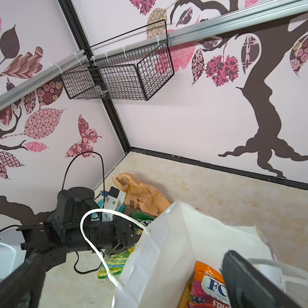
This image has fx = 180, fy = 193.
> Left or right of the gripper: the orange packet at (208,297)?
right
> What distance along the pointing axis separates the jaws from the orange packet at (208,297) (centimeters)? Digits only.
14.5
